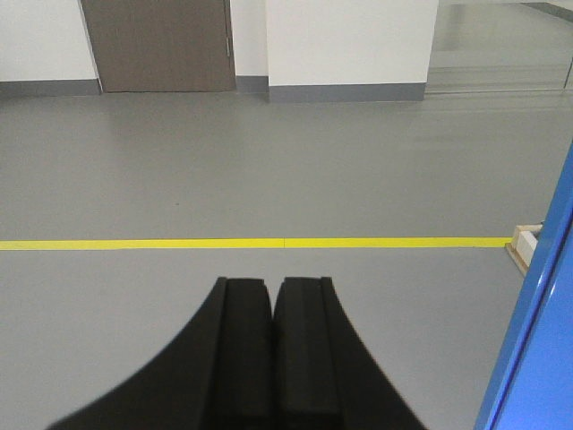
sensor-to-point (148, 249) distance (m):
1.57
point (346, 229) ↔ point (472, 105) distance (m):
1.48
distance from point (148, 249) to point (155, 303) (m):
0.28
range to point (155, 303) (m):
1.35
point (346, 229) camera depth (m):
1.63
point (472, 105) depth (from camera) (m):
2.60
